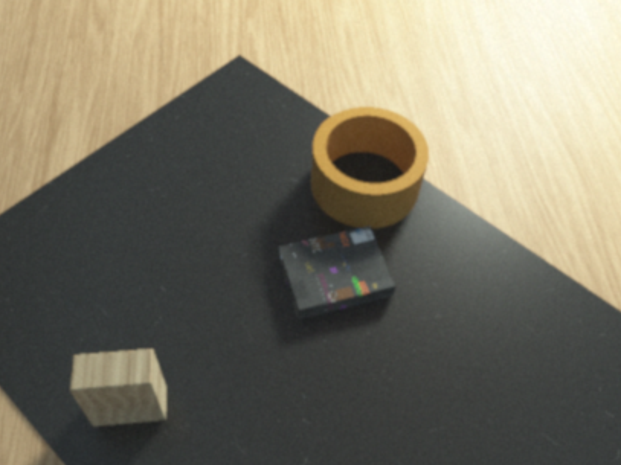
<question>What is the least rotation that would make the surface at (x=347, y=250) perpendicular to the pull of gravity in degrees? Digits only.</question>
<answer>0</answer>
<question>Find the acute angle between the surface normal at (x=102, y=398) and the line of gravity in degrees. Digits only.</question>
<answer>90</answer>
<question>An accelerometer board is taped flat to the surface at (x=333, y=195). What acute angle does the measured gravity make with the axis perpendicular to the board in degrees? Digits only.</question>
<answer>90</answer>
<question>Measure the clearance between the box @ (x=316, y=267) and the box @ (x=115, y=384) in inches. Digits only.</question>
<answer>4</answer>
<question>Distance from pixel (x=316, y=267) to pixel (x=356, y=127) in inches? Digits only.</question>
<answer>6</answer>
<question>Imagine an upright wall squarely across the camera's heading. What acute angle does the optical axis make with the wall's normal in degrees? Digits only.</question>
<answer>56</answer>
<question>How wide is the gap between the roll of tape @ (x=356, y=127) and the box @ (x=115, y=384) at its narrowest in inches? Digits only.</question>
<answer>8</answer>
